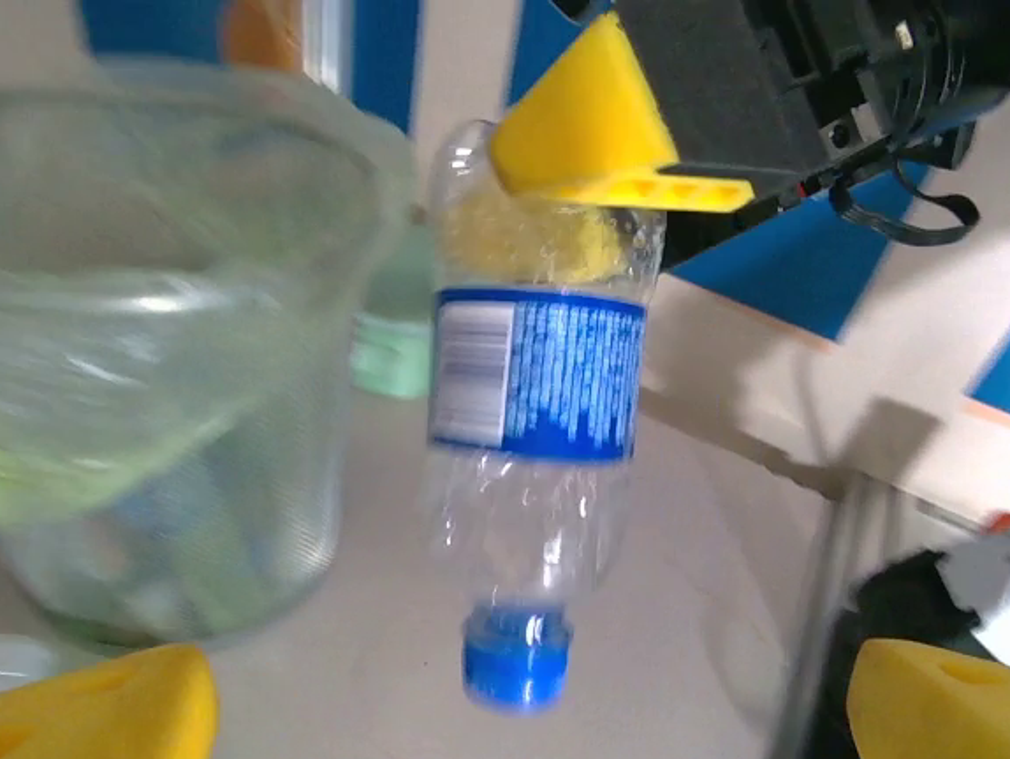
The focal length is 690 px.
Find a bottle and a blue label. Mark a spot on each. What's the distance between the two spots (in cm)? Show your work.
Bottle: pixel (548, 282), depth ≈ 16.6 cm
Blue label: pixel (537, 368), depth ≈ 16.8 cm
Gap across the image ≈ 2.1 cm
Depth gap = 16.8 - 16.6 = 0.2 cm
Distance = √(gap across the image² + depth gap²) = √(2.1² + 0.2²) = 2.1 cm
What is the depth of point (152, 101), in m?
0.45
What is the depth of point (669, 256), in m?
0.24
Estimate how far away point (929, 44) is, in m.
0.20
